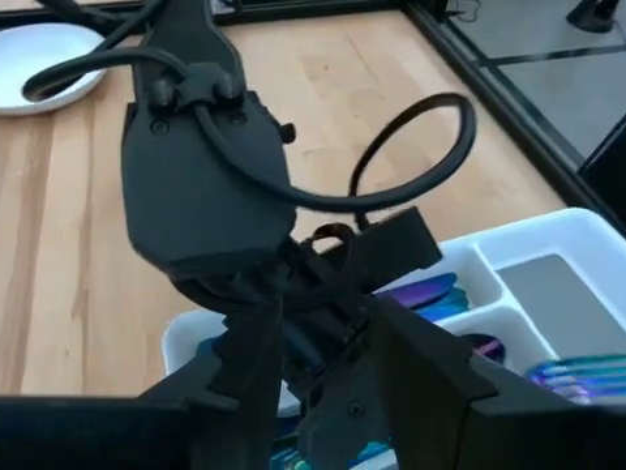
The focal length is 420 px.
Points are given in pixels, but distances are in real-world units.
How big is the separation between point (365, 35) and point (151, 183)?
0.608 m

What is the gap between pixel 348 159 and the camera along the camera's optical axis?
483 millimetres

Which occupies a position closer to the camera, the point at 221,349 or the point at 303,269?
the point at 221,349

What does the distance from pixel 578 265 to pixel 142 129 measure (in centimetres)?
40.6

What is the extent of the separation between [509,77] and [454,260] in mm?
2175

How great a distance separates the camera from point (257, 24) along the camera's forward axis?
25.94 inches

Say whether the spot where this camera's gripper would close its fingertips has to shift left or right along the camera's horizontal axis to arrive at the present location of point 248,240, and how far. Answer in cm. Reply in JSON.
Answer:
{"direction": "left", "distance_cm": 2.6}

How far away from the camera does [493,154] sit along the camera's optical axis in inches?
19.82

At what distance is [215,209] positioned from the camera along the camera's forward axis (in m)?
0.140

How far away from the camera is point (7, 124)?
48.2cm

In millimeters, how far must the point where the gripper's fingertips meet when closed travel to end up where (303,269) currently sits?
99

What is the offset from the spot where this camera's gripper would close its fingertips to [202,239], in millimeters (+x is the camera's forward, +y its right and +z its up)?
(27, -40, 18)

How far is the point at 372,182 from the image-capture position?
46.3 cm

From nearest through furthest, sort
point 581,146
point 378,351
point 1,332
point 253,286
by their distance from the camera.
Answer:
point 378,351 < point 253,286 < point 1,332 < point 581,146

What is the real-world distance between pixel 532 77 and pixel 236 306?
244.9 cm

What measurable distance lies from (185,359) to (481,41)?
8.543ft

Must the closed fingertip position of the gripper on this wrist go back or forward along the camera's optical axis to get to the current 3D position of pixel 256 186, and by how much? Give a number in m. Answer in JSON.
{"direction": "forward", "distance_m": 0.032}

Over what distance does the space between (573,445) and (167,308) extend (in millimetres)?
349

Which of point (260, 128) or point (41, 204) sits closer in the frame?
point (260, 128)

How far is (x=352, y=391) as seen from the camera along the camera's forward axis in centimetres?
16.3

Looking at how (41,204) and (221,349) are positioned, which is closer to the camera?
(221,349)

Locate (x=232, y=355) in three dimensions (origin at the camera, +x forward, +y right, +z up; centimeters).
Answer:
(7.0, -1.4, -2.0)

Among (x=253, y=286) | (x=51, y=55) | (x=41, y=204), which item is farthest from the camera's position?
(x=51, y=55)

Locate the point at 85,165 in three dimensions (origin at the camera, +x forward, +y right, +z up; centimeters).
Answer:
(45.1, -25.2, 7.7)

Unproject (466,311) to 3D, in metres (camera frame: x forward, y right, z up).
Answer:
(0.329, 0.116, -0.058)

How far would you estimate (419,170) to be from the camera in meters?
0.479

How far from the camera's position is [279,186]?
142 millimetres
